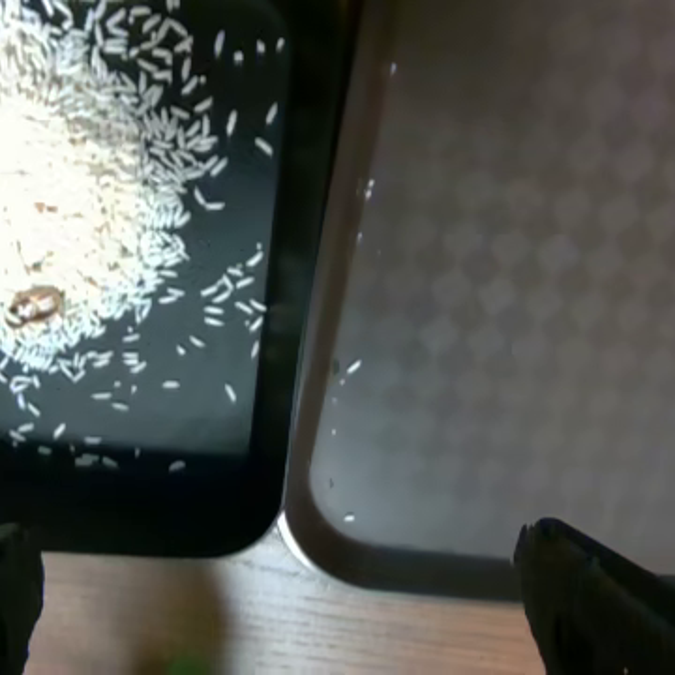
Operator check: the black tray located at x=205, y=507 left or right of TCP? left
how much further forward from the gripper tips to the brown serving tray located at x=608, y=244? 14 centimetres
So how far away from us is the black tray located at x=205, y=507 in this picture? 23 centimetres
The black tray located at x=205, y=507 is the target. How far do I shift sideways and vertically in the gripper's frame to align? left 3 centimetres, then down 9 centimetres
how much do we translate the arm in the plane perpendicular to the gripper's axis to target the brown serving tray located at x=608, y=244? right 12 centimetres, then up 1 centimetre
